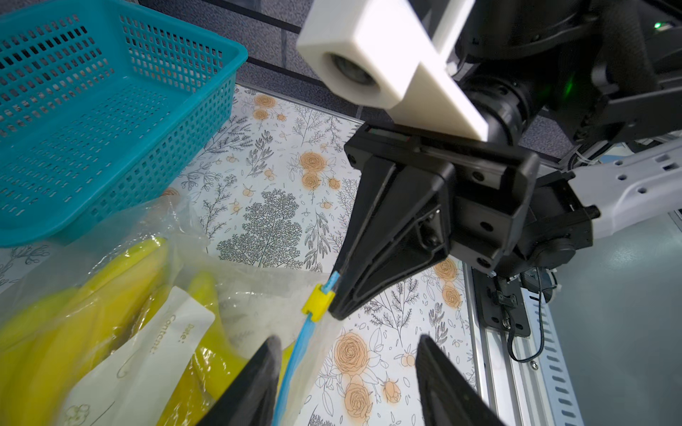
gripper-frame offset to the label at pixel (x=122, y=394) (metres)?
0.145 left; 0.082 down; 0.027 forward

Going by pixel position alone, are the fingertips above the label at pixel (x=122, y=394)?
yes

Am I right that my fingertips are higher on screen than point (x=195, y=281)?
no

